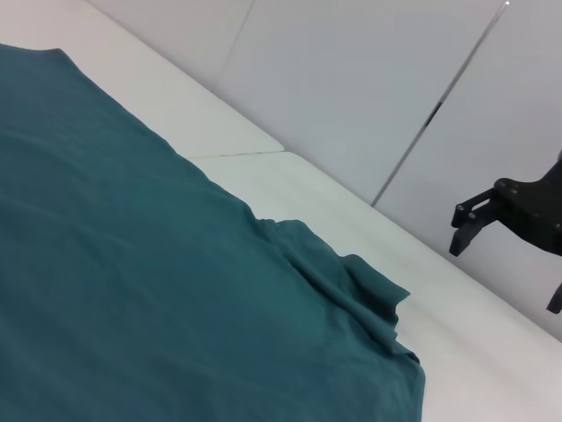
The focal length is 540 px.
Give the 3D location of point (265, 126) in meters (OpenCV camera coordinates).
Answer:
(-0.028, -0.156, 1.003)

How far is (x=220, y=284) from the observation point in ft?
1.618

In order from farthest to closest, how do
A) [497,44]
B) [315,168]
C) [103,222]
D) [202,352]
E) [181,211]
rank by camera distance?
[315,168]
[497,44]
[181,211]
[103,222]
[202,352]

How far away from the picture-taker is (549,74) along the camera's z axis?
77.7 centimetres

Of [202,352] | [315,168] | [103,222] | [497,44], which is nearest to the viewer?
[202,352]

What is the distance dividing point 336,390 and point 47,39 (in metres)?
0.691

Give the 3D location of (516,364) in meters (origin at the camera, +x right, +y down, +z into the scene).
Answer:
(0.283, 0.185, 0.665)

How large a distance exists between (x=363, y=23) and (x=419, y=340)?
529 mm

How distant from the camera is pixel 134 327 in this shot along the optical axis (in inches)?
15.47

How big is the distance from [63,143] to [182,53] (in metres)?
0.541

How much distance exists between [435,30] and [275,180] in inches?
13.13

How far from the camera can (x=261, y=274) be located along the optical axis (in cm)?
54.4

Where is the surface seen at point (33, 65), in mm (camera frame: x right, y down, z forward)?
(-323, -189, 716)

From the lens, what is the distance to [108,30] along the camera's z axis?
1.047 meters

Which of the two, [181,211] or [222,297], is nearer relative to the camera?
[222,297]

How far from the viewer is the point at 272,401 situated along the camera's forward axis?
1.306 ft

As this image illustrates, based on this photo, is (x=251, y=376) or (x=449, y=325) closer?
(x=251, y=376)

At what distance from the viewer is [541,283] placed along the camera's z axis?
820 millimetres

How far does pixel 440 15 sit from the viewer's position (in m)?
0.831

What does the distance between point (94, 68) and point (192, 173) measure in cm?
29.3

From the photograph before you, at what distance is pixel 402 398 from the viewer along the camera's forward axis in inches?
18.99

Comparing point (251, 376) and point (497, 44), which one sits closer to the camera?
point (251, 376)

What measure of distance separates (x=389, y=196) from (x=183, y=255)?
1.618 feet
